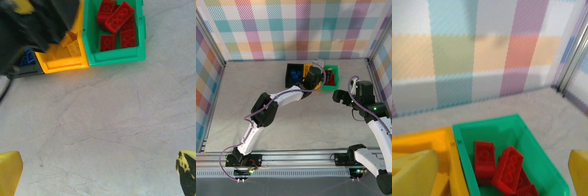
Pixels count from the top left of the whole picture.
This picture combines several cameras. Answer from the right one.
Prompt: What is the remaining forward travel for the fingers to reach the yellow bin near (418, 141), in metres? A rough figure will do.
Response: Approximately 0.11 m.

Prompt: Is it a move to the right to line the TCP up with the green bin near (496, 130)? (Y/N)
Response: N

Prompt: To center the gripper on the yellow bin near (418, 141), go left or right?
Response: Left, judging by the image.

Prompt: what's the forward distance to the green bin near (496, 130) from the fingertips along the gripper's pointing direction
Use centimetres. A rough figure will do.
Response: 16 cm ahead.

